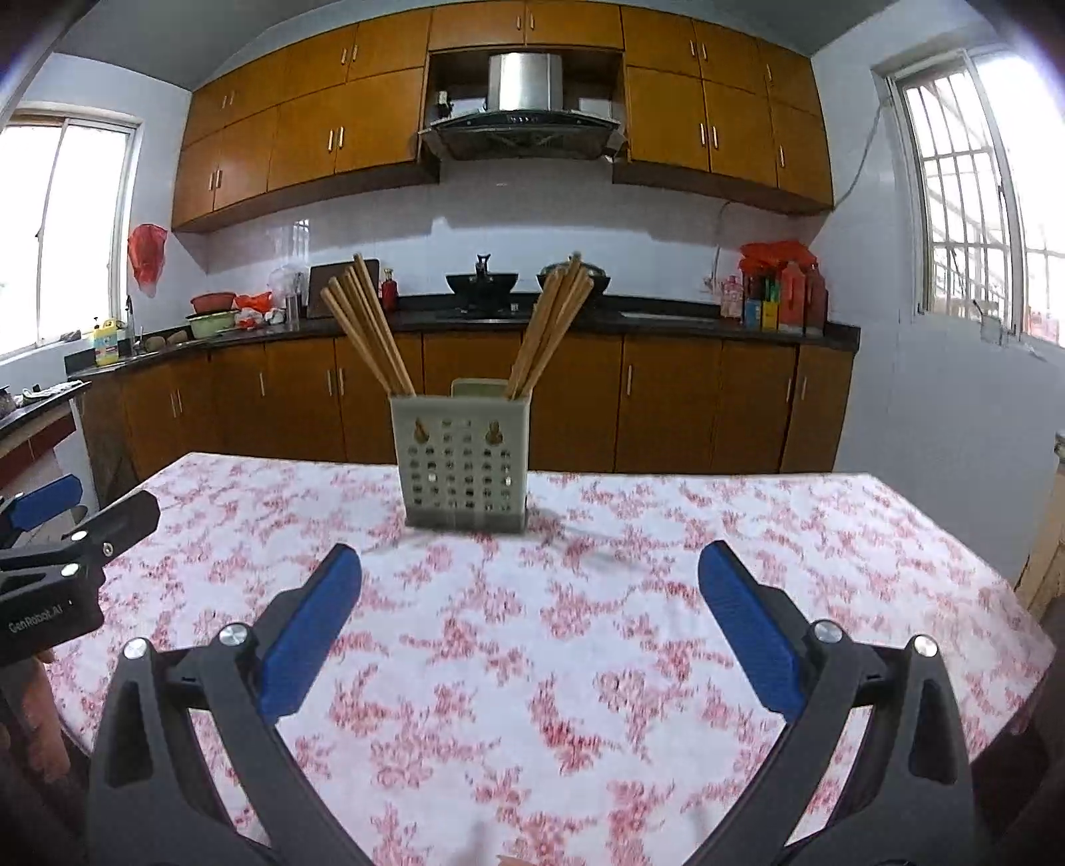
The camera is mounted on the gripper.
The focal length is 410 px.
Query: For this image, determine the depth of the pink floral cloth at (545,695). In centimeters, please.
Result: about 22.1 cm
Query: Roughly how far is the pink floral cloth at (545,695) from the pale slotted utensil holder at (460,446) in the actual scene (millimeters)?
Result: about 228 mm
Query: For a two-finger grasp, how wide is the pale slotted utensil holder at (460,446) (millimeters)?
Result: about 126 mm
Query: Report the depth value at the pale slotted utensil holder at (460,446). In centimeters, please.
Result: about 37.2 cm
